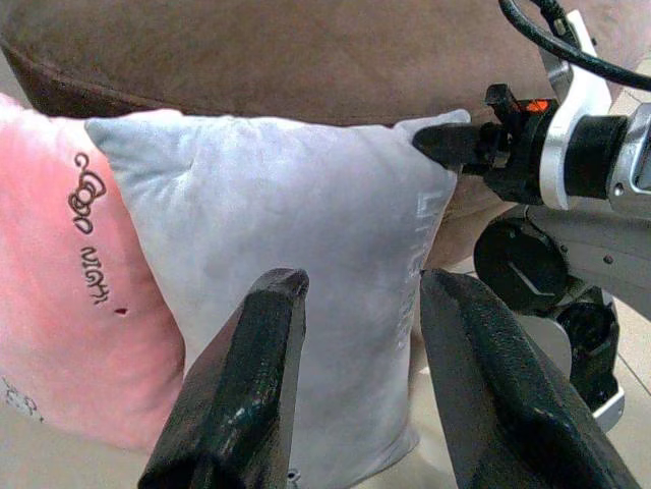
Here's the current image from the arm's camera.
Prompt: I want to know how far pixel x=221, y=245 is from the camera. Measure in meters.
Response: Close to 0.266 meters.

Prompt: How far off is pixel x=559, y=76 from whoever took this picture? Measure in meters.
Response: I'd estimate 0.243 meters.

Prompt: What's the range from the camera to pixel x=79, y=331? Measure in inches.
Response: Looks like 13.7 inches.

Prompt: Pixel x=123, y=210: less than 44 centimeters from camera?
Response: yes

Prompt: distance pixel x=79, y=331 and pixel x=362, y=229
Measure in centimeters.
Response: About 26.0 centimeters, straight-line.

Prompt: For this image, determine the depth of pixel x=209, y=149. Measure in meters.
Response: Maybe 0.265 meters.

